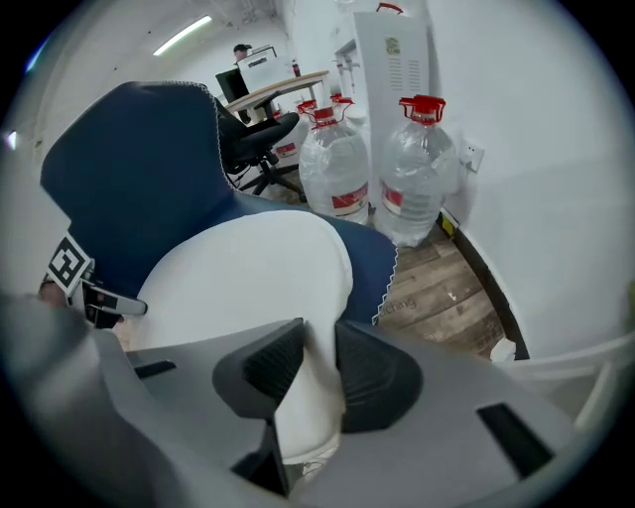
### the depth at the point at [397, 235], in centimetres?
~62.7 centimetres.

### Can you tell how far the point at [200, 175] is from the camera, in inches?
~10.3 inches.

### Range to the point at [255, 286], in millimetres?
~145 millimetres.

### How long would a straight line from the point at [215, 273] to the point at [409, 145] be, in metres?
~0.549 metres.

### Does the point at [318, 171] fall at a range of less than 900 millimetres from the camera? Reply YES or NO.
YES.

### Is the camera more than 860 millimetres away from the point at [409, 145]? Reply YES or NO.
NO.

